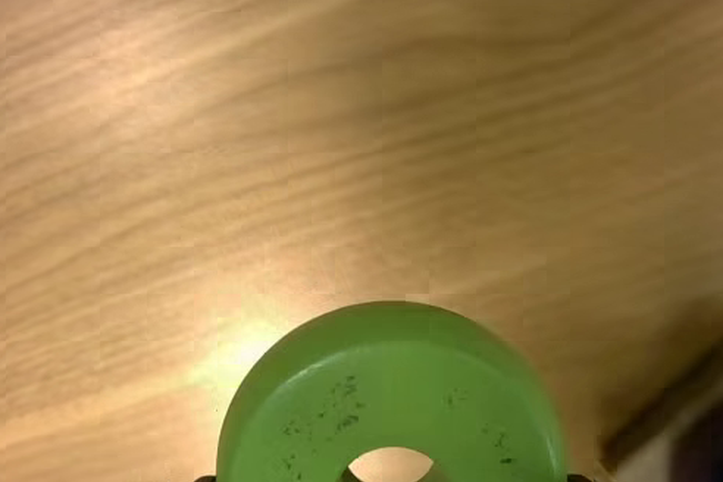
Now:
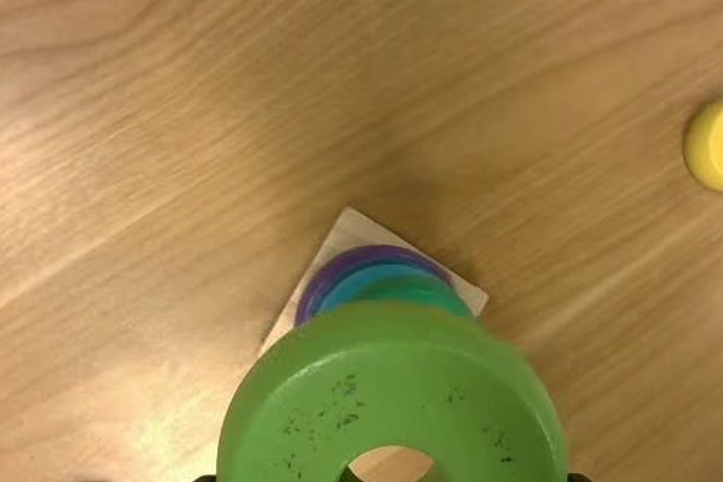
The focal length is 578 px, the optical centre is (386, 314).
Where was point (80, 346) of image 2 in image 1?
hidden
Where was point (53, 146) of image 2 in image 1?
[441, 163]
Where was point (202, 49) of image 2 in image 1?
[656, 80]
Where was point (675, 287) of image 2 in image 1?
out of view
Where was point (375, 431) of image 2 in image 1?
moved
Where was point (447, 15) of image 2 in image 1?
out of view
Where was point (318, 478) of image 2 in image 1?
moved
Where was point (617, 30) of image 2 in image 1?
out of view
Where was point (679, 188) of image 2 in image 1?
out of view
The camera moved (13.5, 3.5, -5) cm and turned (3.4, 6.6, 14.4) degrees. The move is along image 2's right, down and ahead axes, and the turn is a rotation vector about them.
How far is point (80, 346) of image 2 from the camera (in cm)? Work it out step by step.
Match in image 1: hidden, so can't triangulate
Estimated depth ≈ 27.4 cm
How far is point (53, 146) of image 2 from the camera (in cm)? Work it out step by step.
Match in image 1: (441, 163)
Lens distortion: small
With the camera's turn undone = (441, 163) rotated by (-3.4, -6.6, -14.4) degrees = (340, 198)
Shift in x = 340 − 53 = 287 px
Pixels from centre = 340 − 386 = -46 px
Depth = (focal length × move right − pixels from centre × move ahead) / shift = (578 × 13.5 − (-46) × (-5)) / 287 = (7803 − 230) / 287 = 7573 / 287 = 26.4 cm
